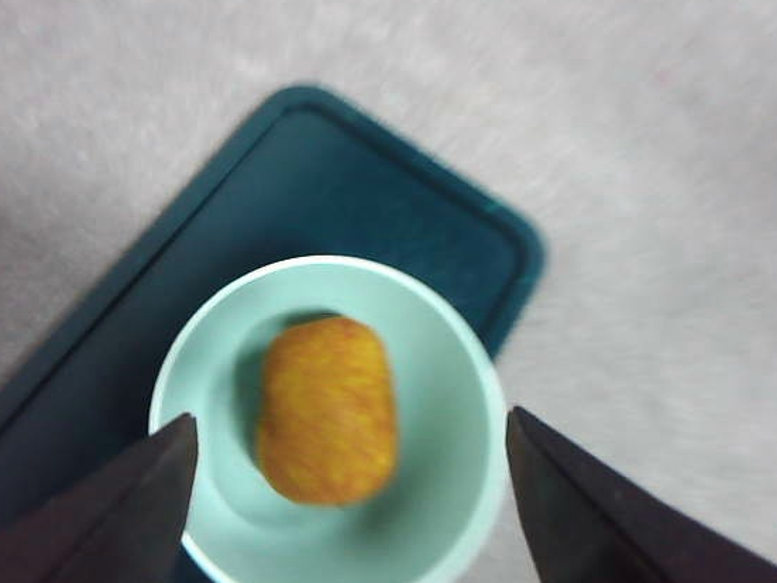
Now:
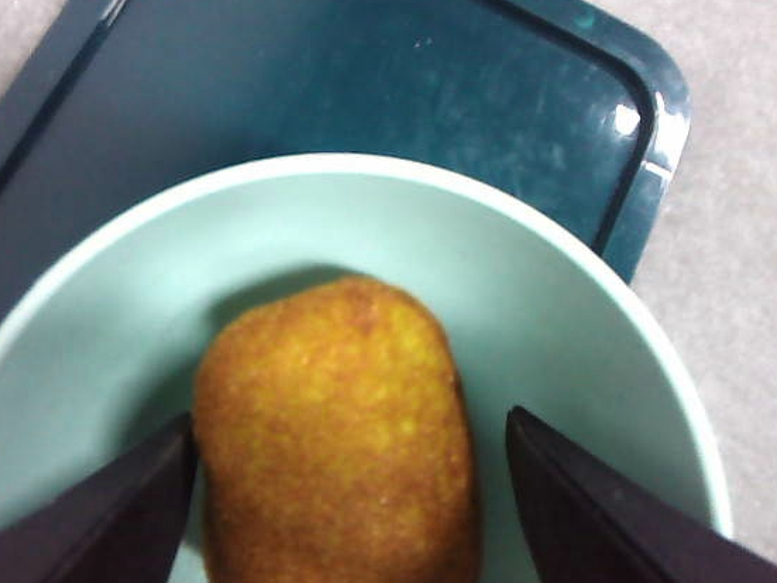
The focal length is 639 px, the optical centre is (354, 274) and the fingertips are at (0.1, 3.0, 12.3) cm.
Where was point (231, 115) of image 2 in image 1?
[292, 230]
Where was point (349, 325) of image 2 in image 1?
[341, 333]
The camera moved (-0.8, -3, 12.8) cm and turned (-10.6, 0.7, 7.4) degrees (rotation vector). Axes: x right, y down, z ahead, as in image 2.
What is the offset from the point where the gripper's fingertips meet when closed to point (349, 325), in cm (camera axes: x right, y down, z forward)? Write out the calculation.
In image 1: (341, 333)
Lens distortion: small
With the camera's turn undone = (341, 333) rotated by (10.6, -0.7, -7.4) degrees = (333, 216)
Disparity in y = 216 − 325 = -109 px
Pixels from centre = 216 − 274 = -58 px
Depth = (focal length × move down − pixels from centre × move ahead) / disparity = (639 × (-3) − (-58) × 12.8) / (-109) = (-1917 − (-742.4)) / (-109) = -1174.6 / (-109) = 10.8 cm
Right of the camera = (x − centre x) × depth / focal length = (349 − 354) × 10.8 / 639 = -0.1 cm
Down from the camera = (y − centre y) × depth / focal length = (325 − 274) × 10.8 / 639 = 0.9 cm
Offset = (right, down, depth) − fingertips = (-0.1, 0.9, 10.8) − (0.1, 3.0, 12.3) = (-0.2, -2.1, -1.5) cm
Would the fingertips close on that exact spot? no
